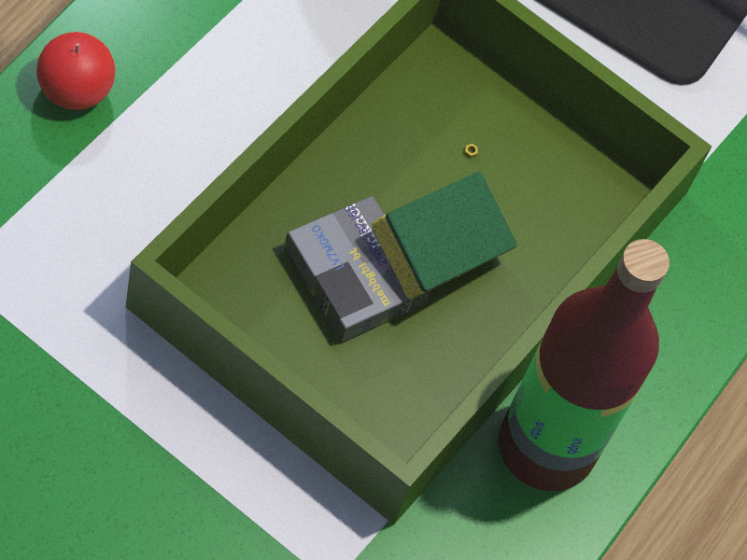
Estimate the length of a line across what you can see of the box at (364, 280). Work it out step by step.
True size ≈ 9.4 cm
Edge pixels: (325, 216), (389, 321)
Size in pixels = √((389 − 325)² + (321 − 216)²) = 123 px
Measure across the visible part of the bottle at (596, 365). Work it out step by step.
True size ≈ 7.4 cm
Edge pixels: (541, 339), (640, 387)
Size in pixels = √((640 − 541)² + (387 − 339)²) = 110 px
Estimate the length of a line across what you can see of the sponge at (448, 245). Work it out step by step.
True size ≈ 6.4 cm
Edge pixels: (425, 196), (462, 272)
Size in pixels = √((462 − 425)² + (272 − 196)²) = 85 px
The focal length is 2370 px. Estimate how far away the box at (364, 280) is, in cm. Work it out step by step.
Distance = focal length × true size ÷ size in pixels = 2370 × 9.4 ÷ 123 = 181.1 cm
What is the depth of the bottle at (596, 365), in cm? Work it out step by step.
Distance = focal length × true size ÷ size in pixels = 2370 × 7.4 ÷ 110 = 159.4 cm
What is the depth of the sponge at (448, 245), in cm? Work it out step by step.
Distance = focal length × true size ÷ size in pixels = 2370 × 6.4 ÷ 85 = 178.4 cm
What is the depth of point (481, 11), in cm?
188.5
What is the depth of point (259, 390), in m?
1.721
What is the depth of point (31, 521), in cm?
169.1
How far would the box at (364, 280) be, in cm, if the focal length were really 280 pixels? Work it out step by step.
Distance = focal length × true size ÷ size in pixels = 280 × 9.4 ÷ 123 = 21.4 cm
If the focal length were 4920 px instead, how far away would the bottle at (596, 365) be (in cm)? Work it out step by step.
Distance = focal length × true size ÷ size in pixels = 4920 × 7.4 ÷ 110 = 331.0 cm
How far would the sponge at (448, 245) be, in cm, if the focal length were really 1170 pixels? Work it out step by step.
Distance = focal length × true size ÷ size in pixels = 1170 × 6.4 ÷ 85 = 88.1 cm
